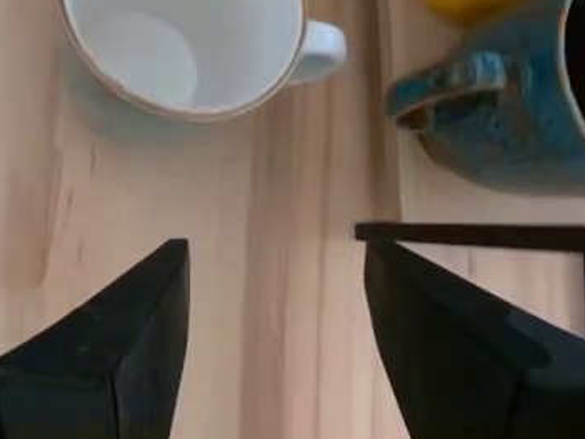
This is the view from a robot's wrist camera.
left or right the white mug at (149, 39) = left
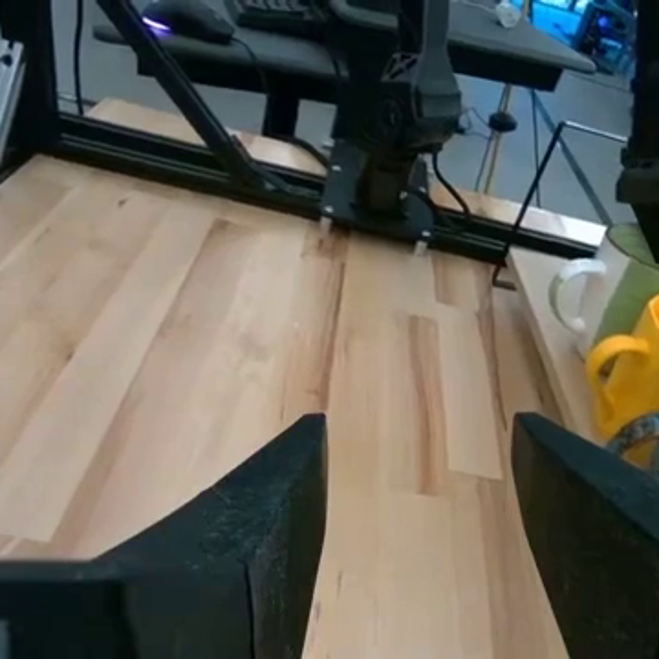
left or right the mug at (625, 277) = right
